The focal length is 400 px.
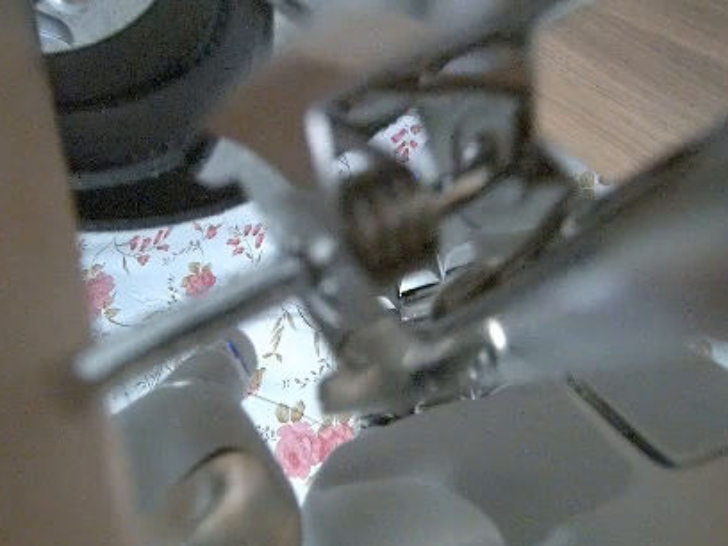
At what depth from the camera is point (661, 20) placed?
0.329 m

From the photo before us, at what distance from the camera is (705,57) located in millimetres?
317

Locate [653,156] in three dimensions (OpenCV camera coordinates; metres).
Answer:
(0.304, -0.112, 0.407)

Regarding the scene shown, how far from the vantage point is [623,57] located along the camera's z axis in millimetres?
376

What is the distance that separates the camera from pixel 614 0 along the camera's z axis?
13.89 inches

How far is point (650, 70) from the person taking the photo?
36.0cm

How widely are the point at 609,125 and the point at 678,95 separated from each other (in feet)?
0.266

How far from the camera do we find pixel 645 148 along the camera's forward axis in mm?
411

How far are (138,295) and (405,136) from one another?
0.483m

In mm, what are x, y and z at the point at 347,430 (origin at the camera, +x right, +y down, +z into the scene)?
(-18, 163, 436)

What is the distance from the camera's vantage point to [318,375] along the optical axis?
0.486 m

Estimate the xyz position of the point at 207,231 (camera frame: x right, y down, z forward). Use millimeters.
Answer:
(-254, -61, 676)

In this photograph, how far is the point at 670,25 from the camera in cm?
32.6

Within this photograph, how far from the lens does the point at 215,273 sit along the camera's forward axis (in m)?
0.625
